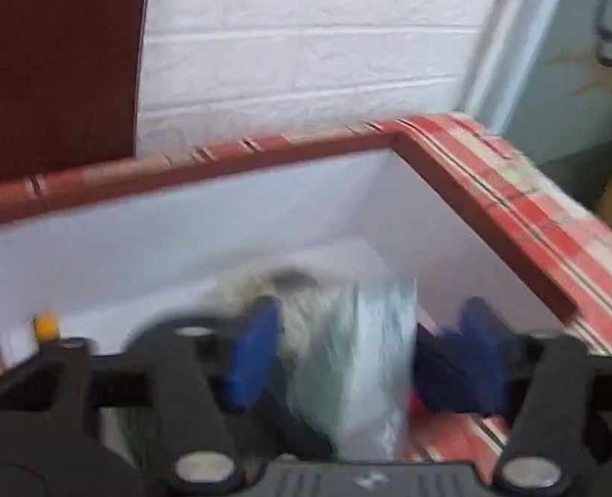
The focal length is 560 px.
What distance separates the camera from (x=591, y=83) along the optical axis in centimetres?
91.5

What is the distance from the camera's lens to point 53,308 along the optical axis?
308 millimetres

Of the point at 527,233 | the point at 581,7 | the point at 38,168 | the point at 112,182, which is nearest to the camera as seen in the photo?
the point at 112,182

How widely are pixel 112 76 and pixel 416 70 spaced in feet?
1.267

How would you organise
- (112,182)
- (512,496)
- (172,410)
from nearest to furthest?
(512,496), (172,410), (112,182)

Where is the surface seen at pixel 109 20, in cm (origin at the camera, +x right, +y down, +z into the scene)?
(-15.0, -16.3, 36.9)

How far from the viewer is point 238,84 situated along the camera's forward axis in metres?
0.508

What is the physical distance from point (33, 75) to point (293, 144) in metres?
0.208

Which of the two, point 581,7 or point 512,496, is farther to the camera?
point 581,7

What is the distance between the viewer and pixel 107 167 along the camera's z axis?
44.5cm

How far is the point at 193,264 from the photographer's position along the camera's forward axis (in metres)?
0.351

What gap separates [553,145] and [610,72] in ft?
0.650

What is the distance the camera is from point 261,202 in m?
0.343

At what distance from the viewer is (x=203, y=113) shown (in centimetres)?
50.5

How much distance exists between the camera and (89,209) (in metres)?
0.273

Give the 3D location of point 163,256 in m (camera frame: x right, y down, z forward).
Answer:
(-0.086, 0.006, 0.328)

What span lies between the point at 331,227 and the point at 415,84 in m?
0.339

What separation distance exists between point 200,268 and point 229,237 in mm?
29

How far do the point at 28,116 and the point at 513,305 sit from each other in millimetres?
367

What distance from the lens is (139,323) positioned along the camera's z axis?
1.108 ft

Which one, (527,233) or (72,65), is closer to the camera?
(72,65)

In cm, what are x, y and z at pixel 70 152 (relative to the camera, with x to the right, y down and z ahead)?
(-19.4, -7.3, 42.0)

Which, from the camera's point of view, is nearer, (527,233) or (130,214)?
(130,214)
